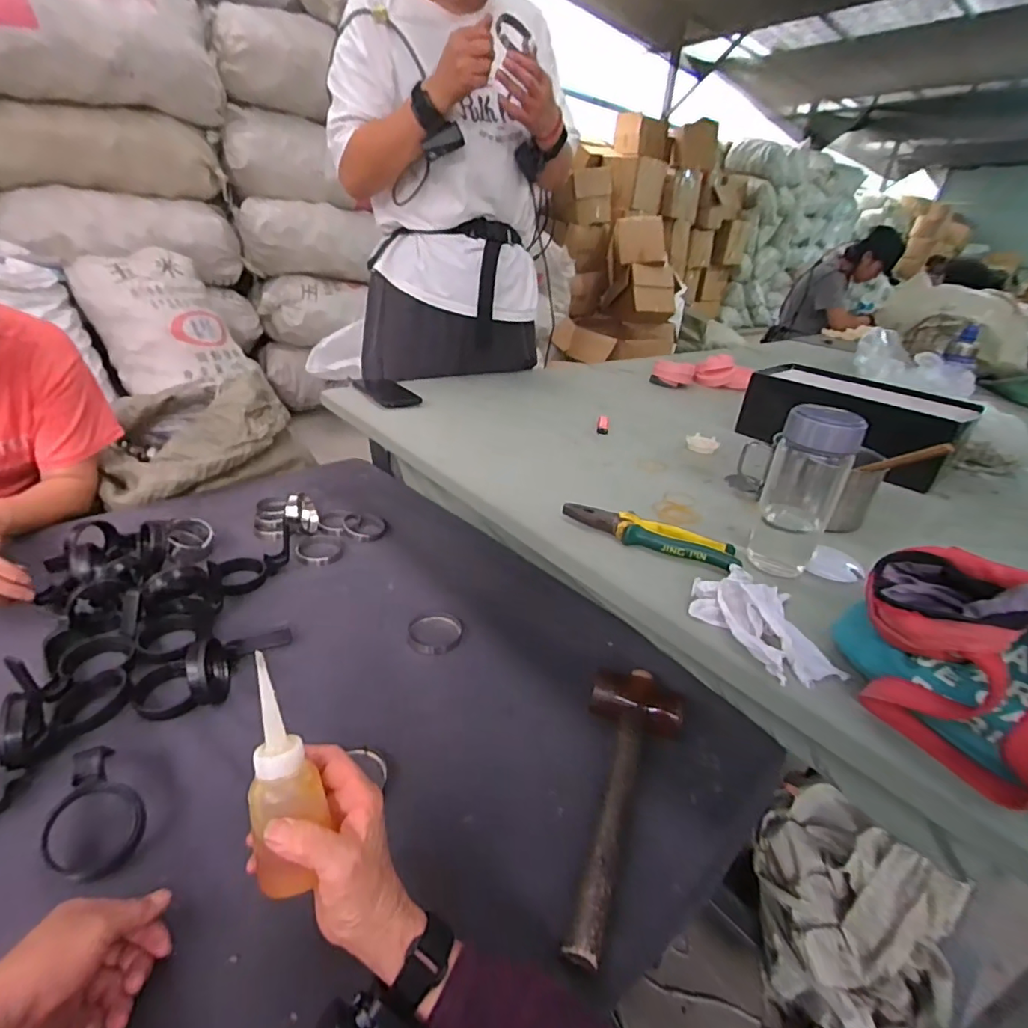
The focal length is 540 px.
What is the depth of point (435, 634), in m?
0.723
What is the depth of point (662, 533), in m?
0.615
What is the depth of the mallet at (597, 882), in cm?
51.9
